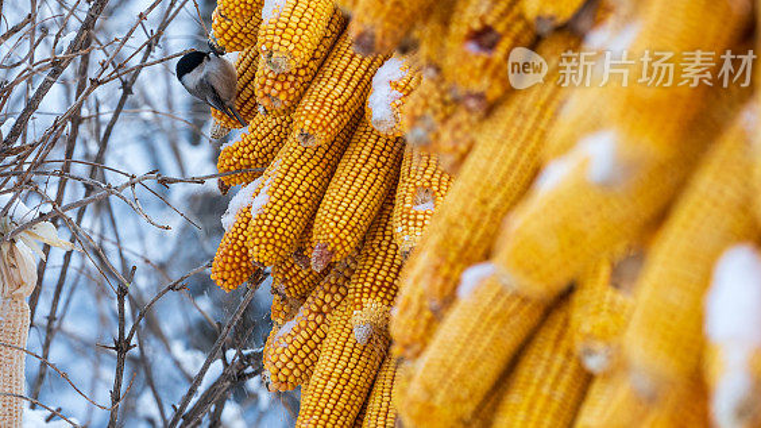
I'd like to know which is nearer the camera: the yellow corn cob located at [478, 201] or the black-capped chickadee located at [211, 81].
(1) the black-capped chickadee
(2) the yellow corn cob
2
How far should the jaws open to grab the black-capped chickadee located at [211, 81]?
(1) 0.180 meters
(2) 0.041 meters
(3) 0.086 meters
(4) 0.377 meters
2
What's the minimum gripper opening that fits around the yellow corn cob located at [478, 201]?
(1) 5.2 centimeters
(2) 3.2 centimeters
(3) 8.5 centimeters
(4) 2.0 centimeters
1
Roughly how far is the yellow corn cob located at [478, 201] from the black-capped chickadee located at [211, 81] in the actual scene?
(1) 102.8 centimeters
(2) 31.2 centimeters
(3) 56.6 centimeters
3
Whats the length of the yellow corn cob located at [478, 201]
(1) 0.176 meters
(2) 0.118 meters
1
